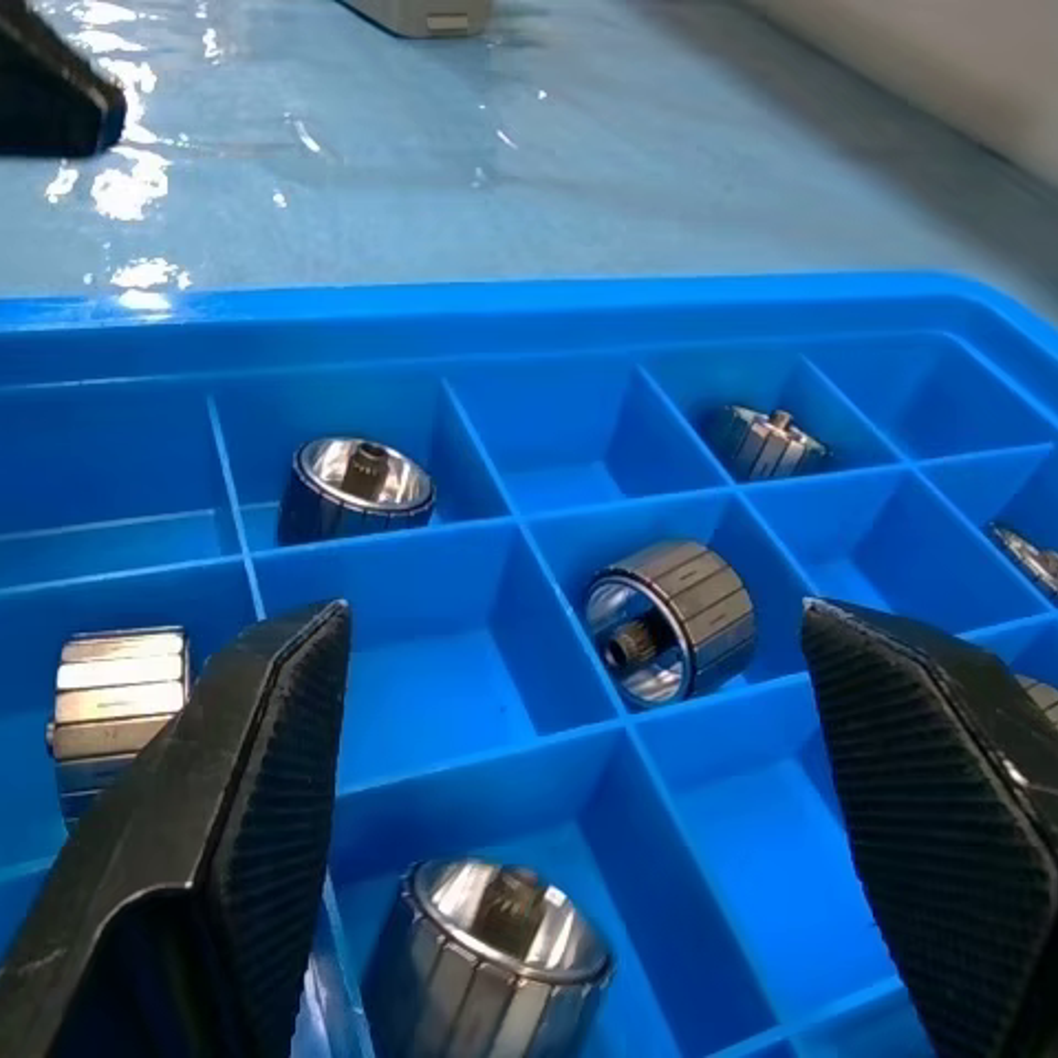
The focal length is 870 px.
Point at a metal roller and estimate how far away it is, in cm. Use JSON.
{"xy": [488, 964], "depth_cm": 11.8}
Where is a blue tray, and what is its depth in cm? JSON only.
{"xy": [144, 501], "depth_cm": 19.5}
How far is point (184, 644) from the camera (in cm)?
14.6
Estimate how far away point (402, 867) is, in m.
0.148
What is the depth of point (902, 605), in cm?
21.7
